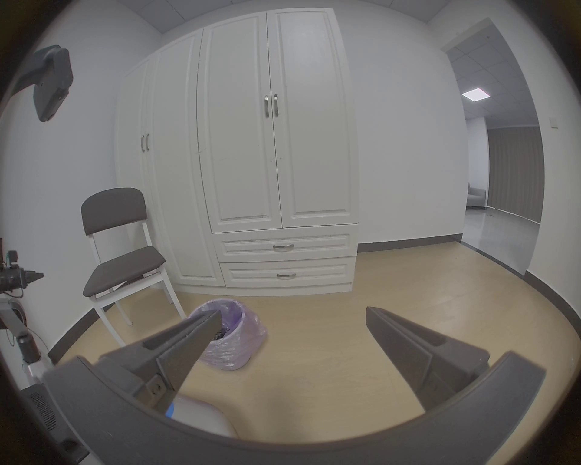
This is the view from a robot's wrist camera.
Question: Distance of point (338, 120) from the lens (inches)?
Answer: Looks like 24.5 in.

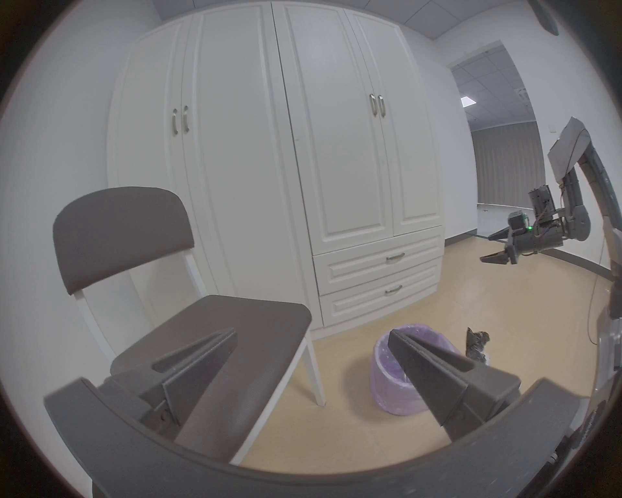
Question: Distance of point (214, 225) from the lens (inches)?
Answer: Looks like 21.6 in.

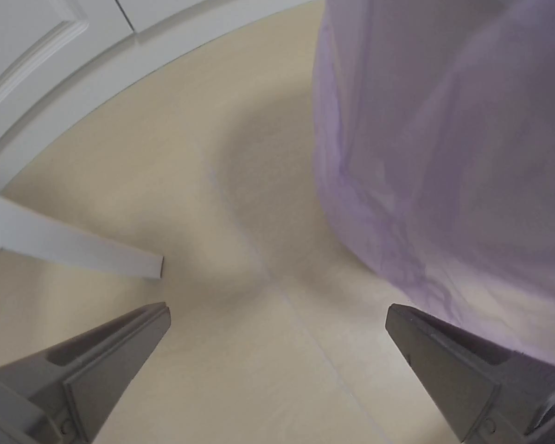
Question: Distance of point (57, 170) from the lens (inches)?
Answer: Looks like 12.2 in.

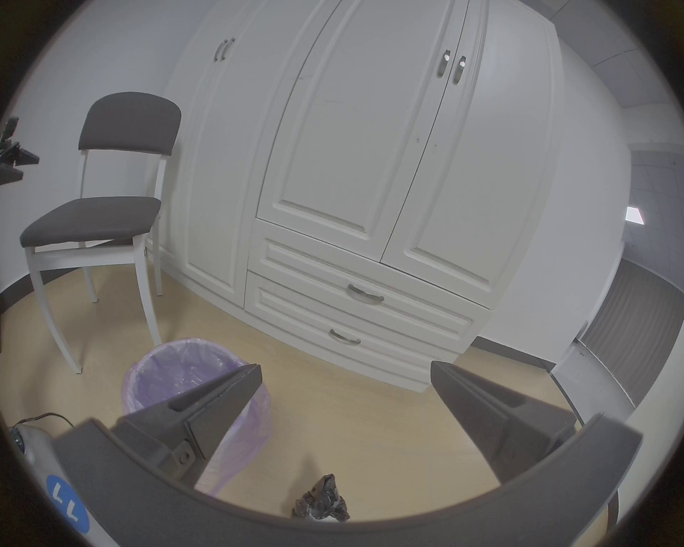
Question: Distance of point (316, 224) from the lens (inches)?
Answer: Looks like 19.8 in.

